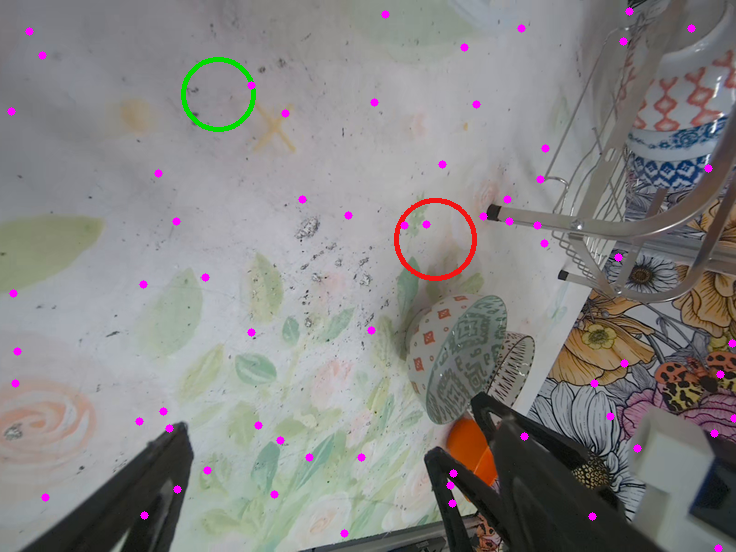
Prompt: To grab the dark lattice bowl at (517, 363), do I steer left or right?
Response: Right

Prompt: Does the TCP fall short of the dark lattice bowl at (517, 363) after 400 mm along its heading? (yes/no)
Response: No

